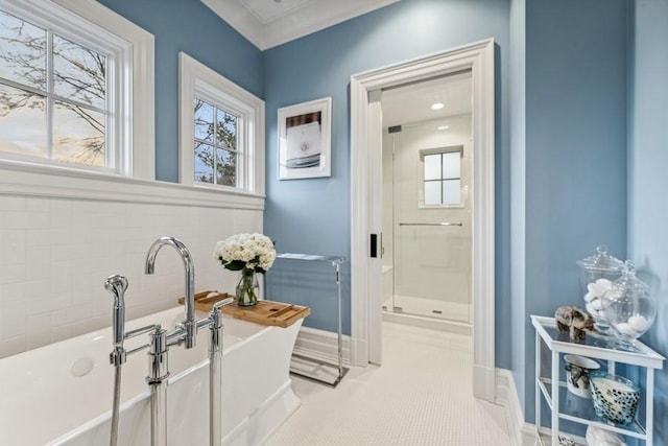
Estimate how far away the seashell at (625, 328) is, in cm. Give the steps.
Opposite edges: (615, 327), (635, 330)
Real span ≈ 7.2 cm
Span in the image = sqrt((635 - 615)^2 + (330 - 327)^2) = 20 px
Focal length ≈ 270 px
Distance from the camera = focal length * real span / span in the image = 270 * 7.2 / 20 = 97.2 cm
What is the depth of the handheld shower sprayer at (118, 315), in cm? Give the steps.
Opposite edges: (116, 274), (116, 366)
Real span ≈ 28.2 cm
Span in the image = 366 - 274 = 92 px
Distance from the camera = focal length * real span / span in the image = 270 * 28.2 / 92 = 82.8 cm
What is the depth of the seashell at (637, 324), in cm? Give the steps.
Opposite edges: (631, 316), (646, 330)
Real span ≈ 7.3 cm
Span in the image = sqrt((646 - 631)^2 + (330 - 316)^2) = 21 px
Distance from the camera = focal length * real span / span in the image = 270 * 7.3 / 21 = 93.9 cm
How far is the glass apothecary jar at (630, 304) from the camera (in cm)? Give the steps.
Opposite edges: (627, 260), (630, 349)
Real span ≈ 31.8 cm
Span in the image = sqrt((630 - 627)^2 + (349 - 260)^2) = 89 px
Distance from the camera = focal length * real span / span in the image = 270 * 31.8 / 89 = 96.5 cm
